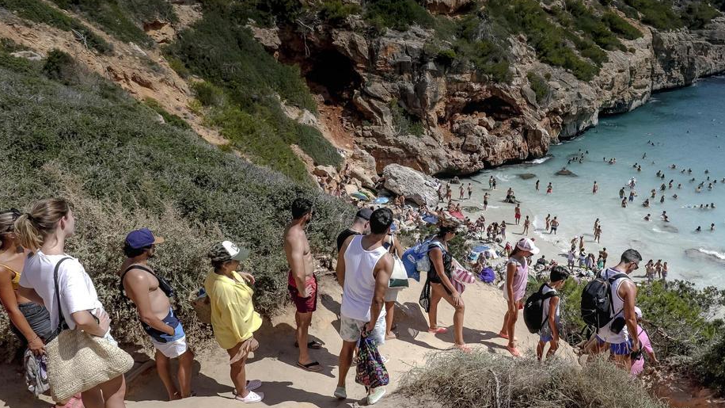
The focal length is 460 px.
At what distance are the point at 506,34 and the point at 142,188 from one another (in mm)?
31790

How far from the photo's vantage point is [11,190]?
5.79m

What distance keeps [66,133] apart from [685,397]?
9938mm

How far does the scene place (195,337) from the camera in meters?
5.03

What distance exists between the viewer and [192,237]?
18.6 feet

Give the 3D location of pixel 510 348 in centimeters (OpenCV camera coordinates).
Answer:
(193, 189, 584)

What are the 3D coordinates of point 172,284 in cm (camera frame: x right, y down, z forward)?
(-201, 86, 515)

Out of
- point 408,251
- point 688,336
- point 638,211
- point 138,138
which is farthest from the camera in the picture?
point 638,211

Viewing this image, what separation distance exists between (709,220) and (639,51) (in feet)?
91.0

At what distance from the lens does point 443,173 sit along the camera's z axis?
2804 centimetres

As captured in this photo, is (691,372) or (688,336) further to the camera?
(688,336)

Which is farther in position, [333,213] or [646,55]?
[646,55]

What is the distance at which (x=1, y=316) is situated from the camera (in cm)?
442

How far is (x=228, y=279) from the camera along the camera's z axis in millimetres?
3806

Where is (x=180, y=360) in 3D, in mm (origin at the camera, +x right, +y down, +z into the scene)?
(-1537, 1330, 4090)

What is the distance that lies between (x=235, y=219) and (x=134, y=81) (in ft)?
43.7

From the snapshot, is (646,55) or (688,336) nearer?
(688,336)

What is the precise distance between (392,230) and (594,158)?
96.7ft

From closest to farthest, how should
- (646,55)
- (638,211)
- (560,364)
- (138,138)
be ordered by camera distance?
(560,364), (138,138), (638,211), (646,55)

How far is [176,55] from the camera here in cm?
2224

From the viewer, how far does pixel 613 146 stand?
33617 mm

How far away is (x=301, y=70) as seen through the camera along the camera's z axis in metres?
29.0

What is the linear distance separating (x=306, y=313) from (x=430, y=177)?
73.5 feet
